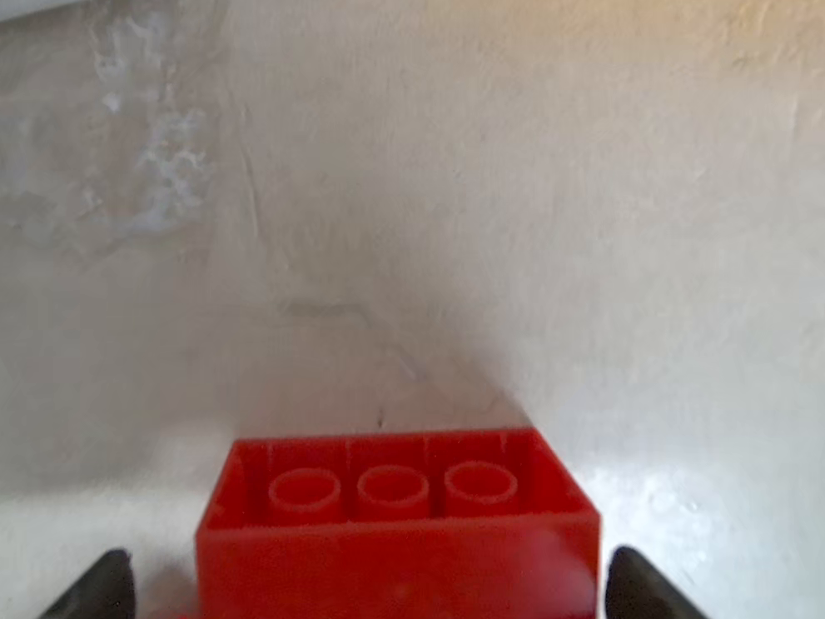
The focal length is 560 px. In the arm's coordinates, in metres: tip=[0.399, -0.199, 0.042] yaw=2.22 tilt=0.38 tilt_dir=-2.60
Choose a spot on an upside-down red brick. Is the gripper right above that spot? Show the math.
Upside-down red brick: pixel (396, 531)
Going straight down, the gripper lands at: (364, 576)
Gap right in the picture: about 0.004 m
Gap up in the picture: about 0.011 m
Picture right, in the arm's axes = (cos(yaw), sin(yaw)) = (cos(2.22), sin(2.22)) = (-0.605, 0.797)
Picture up, in the arm's axes = (-sin(yaw), cos(yaw)) = (-0.797, -0.605)
Move = gap right * picture right + gap up * picture up = 0.004 * (-0.605, 0.797) + 0.011 * (-0.797, -0.605) = (-0.011, -0.003) m
New position = tip + move = (0.399, -0.199) + (-0.011, -0.003) = (0.388, -0.202) m
Length of the move = sqrt((-0.011)^2 + (-0.003)^2) = 0.011 m
Lined up (within 0.02 m)? 0.011 < 0.02, so yes
